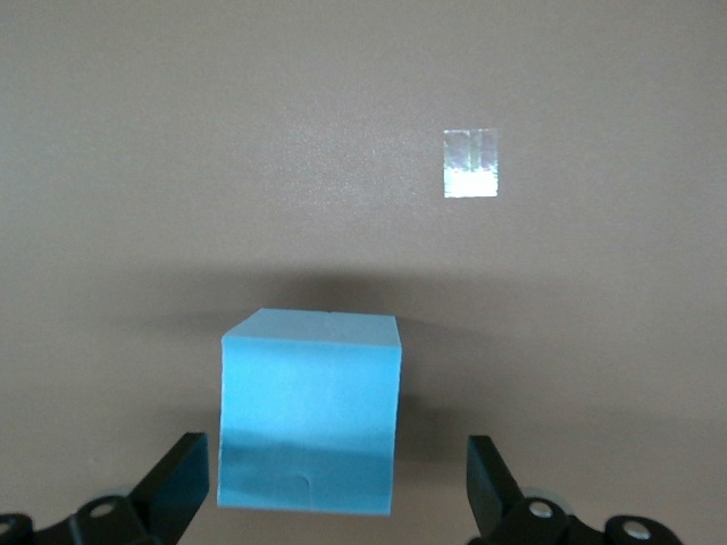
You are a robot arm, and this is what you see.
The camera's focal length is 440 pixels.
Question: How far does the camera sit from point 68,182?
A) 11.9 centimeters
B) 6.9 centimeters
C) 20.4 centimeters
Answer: C

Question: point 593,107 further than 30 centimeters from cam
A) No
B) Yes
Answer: A

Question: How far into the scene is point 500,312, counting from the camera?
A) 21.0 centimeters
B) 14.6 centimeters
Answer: A

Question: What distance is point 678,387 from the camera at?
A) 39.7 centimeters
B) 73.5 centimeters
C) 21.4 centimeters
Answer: C

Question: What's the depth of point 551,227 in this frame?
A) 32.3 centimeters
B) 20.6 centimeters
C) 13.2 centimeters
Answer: B

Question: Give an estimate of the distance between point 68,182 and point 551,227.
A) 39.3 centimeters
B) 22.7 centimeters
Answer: B

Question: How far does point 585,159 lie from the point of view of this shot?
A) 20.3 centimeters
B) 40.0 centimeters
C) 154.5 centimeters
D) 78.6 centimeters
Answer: A

